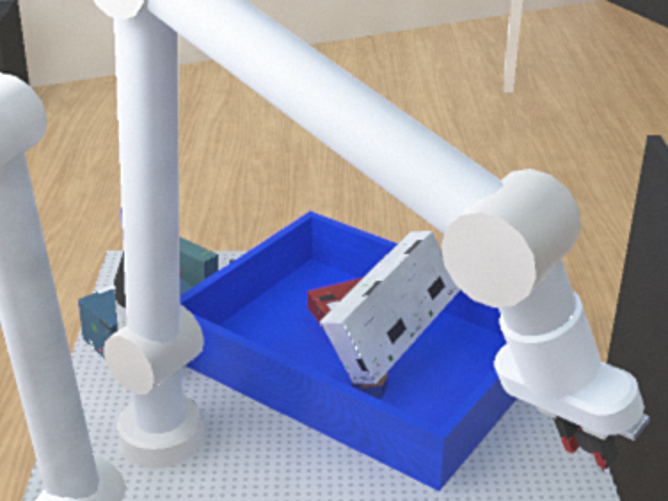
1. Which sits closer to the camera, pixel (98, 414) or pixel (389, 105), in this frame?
Pixel (389, 105)
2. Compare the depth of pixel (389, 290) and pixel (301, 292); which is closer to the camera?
Pixel (389, 290)
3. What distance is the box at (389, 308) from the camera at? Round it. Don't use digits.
One hundred twenty-three centimetres
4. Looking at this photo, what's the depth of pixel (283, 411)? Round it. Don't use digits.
One hundred twenty-two centimetres
